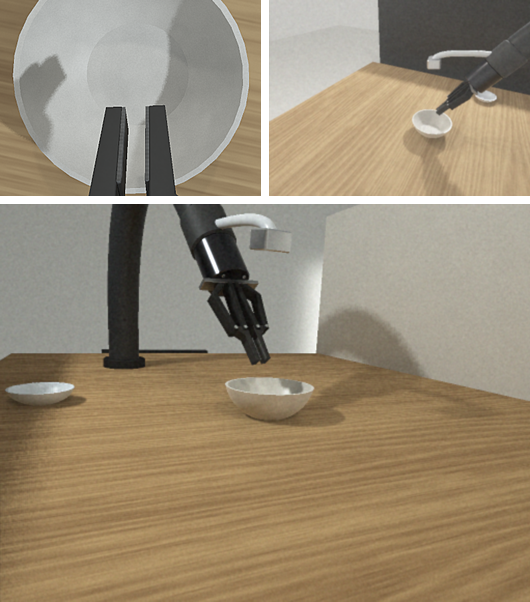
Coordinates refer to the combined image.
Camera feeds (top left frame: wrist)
Would you say the bowl at [132, 63] lies more than 40 cm from where the camera is? Answer yes or no.

No.

How do the spot at pixel [19, 55] and the spot at pixel [80, 98] compare, which is closer to the camera?

The spot at pixel [19, 55].

Please tell me the depth of the spot at pixel [41, 35] as seen from the camera. Report lengths in centimeters.

17.6 cm.

